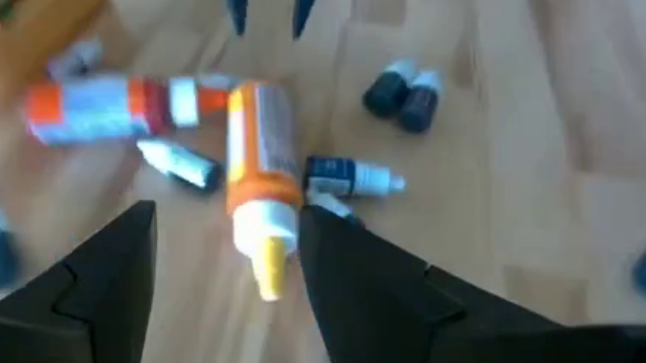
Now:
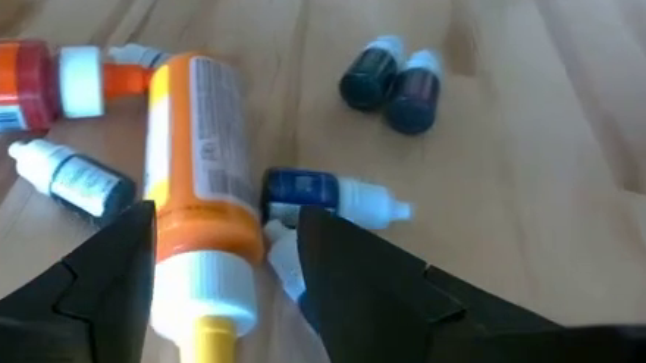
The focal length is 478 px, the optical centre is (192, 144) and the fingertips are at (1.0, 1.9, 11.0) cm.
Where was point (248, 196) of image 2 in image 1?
[295, 171]
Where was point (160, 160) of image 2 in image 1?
[237, 151]
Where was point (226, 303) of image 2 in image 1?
[281, 229]
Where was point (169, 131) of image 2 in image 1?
[242, 133]
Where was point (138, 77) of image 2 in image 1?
[221, 97]
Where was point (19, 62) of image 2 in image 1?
[145, 92]
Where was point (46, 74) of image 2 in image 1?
[161, 98]
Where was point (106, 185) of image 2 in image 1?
[202, 166]
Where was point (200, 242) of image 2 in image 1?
[264, 196]
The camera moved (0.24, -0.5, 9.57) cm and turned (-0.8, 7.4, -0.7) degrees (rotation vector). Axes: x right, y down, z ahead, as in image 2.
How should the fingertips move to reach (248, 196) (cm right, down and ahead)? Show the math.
Same point in image 1: (295, 171)
Lens distortion: small
With the camera's turn undone = (295, 171) rotated by (0.8, -7.4, 0.7) degrees = (231, 165)
Parallax in y = 165 - 196 = -31 px
Pixels from centre = 165 - 144 = 21 px
Depth = (focal length * move down - pixels from centre * move ahead) / parallax = (478 * (-0.5) - 21 * 9.57) / (-31) = (-239 - 200.97) / (-31) = -439.97 / (-31) = 14.2 cm
Right of the camera = (x - centre x) * depth / focal length = (248 - 192) * 14.2 / 478 = 1.7 cm
Down from the camera = (y - centre y) * depth / focal length = (196 - 144) * 14.2 / 478 = 1.5 cm
From the fingertips = (right, down, depth) - fingertips = (1.7, 1.5, 14.2) - (1.0, 1.9, 11.0) = (0.7, -0.4, 3.2) cm
If I closed now, would that point be between the fingertips? no
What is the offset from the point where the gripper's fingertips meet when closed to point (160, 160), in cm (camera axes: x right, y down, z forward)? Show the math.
Same point in image 1: (237, 151)
Lens distortion: small
With the camera's turn undone = (237, 151) rotated by (0.8, -7.4, 0.7) degrees = (175, 144)
Parallax in y = 144 - 160 = -16 px
Pixels from centre = 144 - 144 = 0 px
Depth = (focal length * move down - pixels from centre * move ahead) / parallax = (478 * (-0.5) - 0 * 9.57) / (-16) = (-239 - 0) / (-16) = -239 / (-16) = 14.9 cm
Right of the camera = (x - centre x) * depth / focal length = (160 - 192) * 14.9 / 478 = -1.0 cm
Down from the camera = (y - centre y) * depth / focal length = (160 - 144) * 14.9 / 478 = 0.5 cm
From the fingertips = (right, down, depth) - fingertips = (-1.0, 0.5, 14.9) - (1.0, 1.9, 11.0) = (-2.0, -1.4, 3.9) cm
If I closed now, would that point be between the fingertips? no
